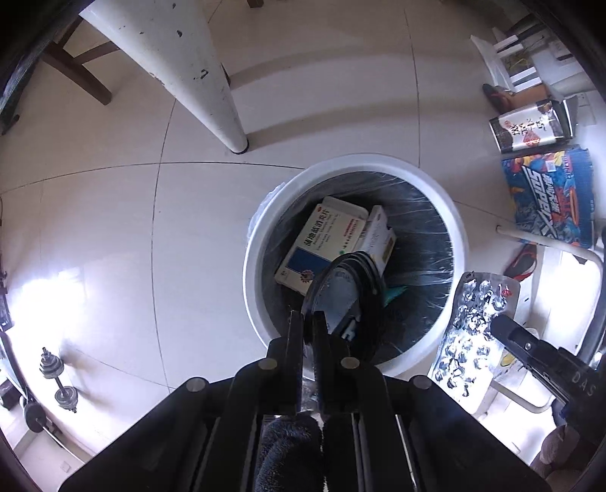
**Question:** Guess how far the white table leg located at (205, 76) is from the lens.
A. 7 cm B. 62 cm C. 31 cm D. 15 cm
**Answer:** D

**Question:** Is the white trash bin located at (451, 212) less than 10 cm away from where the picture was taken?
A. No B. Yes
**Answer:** A

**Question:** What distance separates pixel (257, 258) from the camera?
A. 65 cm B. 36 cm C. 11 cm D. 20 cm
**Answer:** D

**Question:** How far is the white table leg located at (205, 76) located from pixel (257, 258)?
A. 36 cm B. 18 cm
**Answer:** B

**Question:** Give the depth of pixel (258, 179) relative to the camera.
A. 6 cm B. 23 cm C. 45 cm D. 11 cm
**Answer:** C

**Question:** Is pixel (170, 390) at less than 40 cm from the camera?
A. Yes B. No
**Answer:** B

